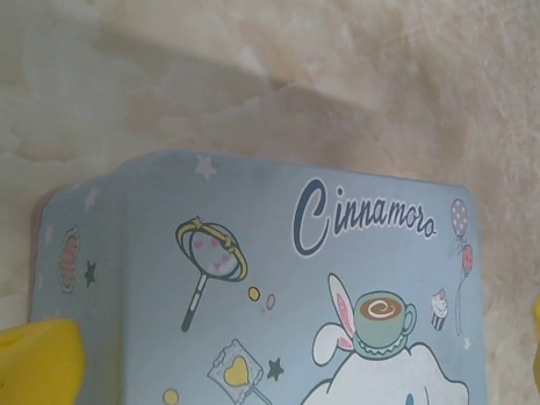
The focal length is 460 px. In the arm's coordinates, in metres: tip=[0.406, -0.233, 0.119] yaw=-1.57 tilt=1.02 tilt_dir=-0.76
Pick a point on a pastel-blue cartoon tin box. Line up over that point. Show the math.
Pastel-blue cartoon tin box: pixel (265, 308)
Going straight down, the gripper lands at: (227, 334)
Offset right in the picture ≈ 0.012 m
Offset up in the picture ≈ 0.006 m
Picture right, in the arm's axes = (cos(yaw), sin(yaw)) = (cos(-1.57), sin(-1.57)) = (0.001, -1.000)
Picture up, in the arm's axes = (-sin(yaw), cos(yaw)) = (1.000, 0.001)
Move = offset right × picture right + offset up × picture up = 0.012 × (0.001, -1.000) + 0.006 × (1.000, 0.001) = (0.006, -0.012) m
Target = tip + move = (0.406, -0.233) + (0.006, -0.012) = (0.412, -0.245) m
Length of the move = √(0.006² + (-0.012)²) = 0.013 m
Lined up already (within 0.02 m)? 0.013 < 0.02, so yes
